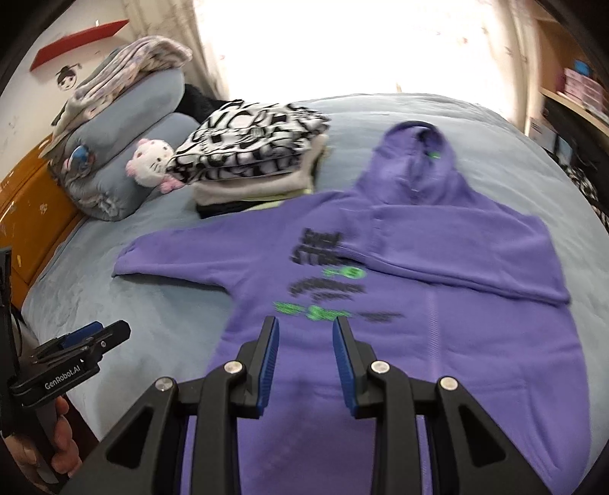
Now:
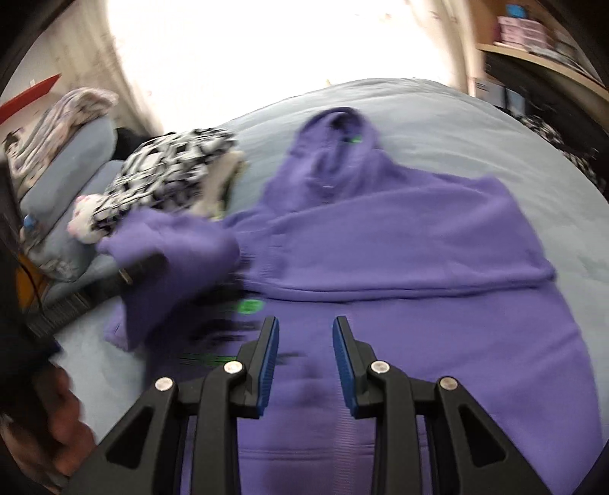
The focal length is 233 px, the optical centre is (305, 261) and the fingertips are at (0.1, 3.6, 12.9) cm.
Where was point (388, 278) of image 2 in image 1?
[462, 272]
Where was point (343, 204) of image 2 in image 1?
[429, 208]
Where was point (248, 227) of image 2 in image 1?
[350, 206]
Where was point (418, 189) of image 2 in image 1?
[484, 212]
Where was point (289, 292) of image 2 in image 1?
[389, 267]
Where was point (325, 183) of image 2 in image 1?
[412, 186]
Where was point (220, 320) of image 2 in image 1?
[323, 279]
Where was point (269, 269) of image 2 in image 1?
[373, 245]
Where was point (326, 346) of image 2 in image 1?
[420, 313]
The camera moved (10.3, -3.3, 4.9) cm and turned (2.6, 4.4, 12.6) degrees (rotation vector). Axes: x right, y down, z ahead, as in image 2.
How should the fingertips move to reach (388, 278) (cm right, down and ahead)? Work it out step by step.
In image 1: (462, 272)
Lens distortion: too large to triangulate
Estimated depth ≈ 22.0 cm
Right of the camera ≈ 8.3 cm
Down from the camera ≈ 1.7 cm
From the fingertips = (right, down, depth) - fingertips = (8.3, 1.7, 22.0) - (0.1, 3.6, 12.9) = (8.2, -1.9, 9.1) cm
Between the fingers? no
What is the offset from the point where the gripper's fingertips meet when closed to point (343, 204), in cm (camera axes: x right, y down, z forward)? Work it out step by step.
In image 1: (429, 208)
Lens distortion: too large to triangulate
Estimated depth ≈ 29.2 cm
Right of the camera ≈ 5.0 cm
Down from the camera ≈ -7.4 cm
From the fingertips = (right, down, depth) - fingertips = (5.0, -7.4, 29.2) - (0.1, 3.6, 12.9) = (4.9, -11.0, 16.3) cm
Between the fingers? no
